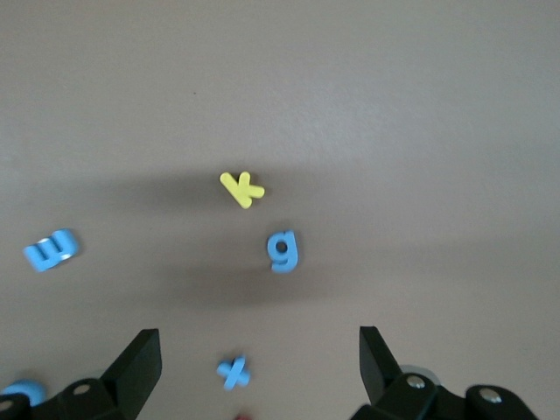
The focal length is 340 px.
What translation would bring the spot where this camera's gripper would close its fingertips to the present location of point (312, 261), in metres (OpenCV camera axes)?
(0.037, -0.018, 0.124)

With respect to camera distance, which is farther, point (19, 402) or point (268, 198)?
point (268, 198)

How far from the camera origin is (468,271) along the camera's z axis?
0.949 ft

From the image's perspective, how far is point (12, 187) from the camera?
10.82 inches

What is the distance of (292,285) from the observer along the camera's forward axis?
29.1cm

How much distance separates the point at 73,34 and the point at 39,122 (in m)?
0.074

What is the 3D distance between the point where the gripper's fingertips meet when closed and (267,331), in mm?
141

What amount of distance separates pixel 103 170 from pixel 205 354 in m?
0.180

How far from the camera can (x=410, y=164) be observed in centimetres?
27.5

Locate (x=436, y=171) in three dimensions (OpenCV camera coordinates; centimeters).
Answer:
(12.6, -3.3, 27.6)

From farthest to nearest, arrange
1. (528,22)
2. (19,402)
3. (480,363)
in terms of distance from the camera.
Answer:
(480,363), (528,22), (19,402)

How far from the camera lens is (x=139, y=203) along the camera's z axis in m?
0.278

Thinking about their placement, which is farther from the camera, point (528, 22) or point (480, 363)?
point (480, 363)

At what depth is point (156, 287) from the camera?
0.950ft

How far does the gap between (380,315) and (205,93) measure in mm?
237

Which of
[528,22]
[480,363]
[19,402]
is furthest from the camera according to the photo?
[480,363]

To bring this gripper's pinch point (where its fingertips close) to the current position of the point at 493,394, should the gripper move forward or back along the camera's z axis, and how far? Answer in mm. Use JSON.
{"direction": "back", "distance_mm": 70}

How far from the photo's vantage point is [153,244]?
28.4cm

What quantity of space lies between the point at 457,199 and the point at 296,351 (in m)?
0.190

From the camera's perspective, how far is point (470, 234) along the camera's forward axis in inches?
11.19

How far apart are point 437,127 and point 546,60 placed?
96 mm

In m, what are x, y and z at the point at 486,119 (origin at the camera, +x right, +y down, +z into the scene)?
(0.163, -0.074, 0.269)

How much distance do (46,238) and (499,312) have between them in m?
0.393

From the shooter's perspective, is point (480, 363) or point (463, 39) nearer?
point (463, 39)

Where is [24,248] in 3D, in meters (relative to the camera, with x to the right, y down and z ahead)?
(-0.218, 0.031, 0.283)

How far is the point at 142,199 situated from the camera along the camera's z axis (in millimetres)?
278

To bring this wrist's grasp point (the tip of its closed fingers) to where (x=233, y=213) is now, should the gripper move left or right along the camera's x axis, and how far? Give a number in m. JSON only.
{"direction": "left", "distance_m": 0.030}
